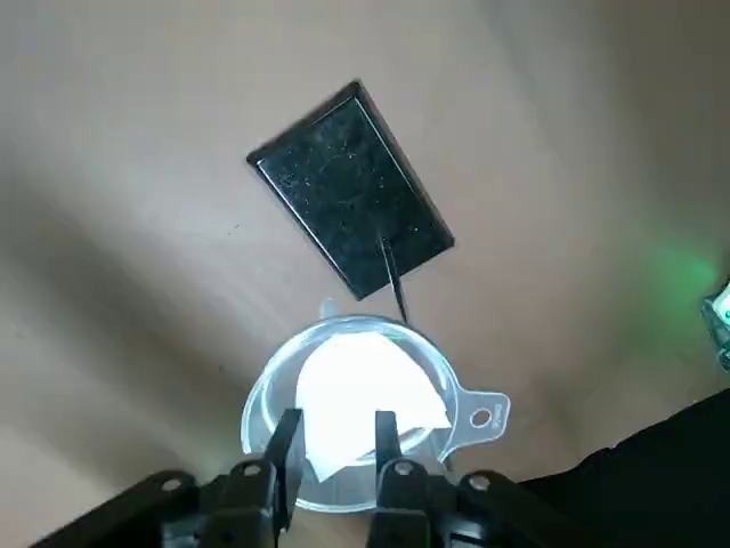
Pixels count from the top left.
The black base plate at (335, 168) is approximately 13.0 cm in width.
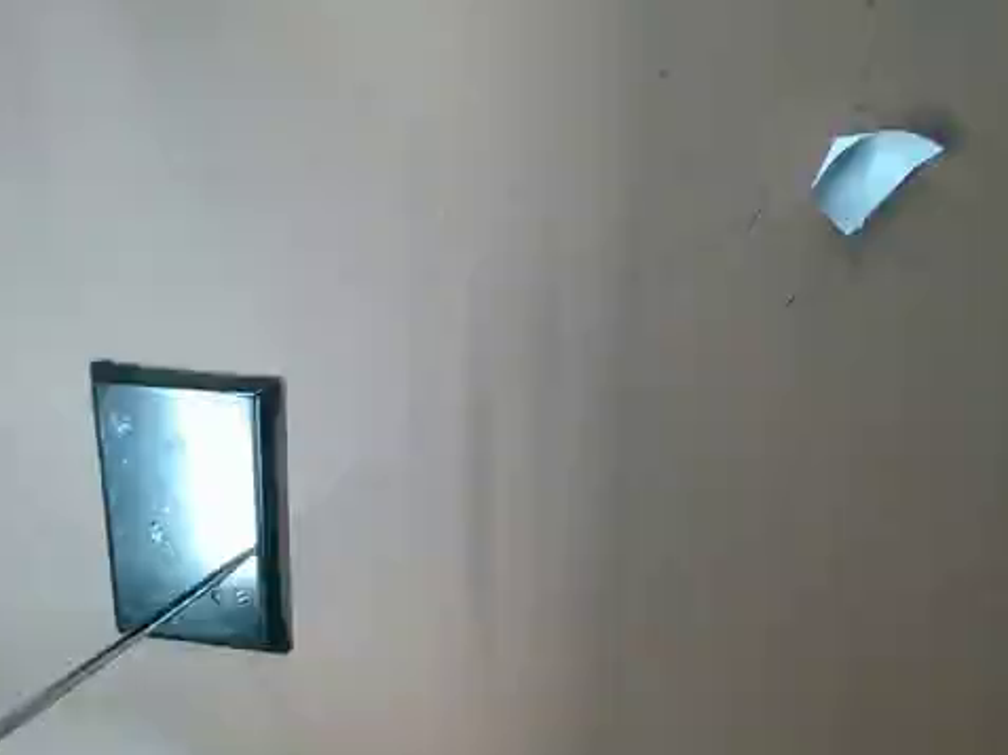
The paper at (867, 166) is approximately 4.4 cm in width.
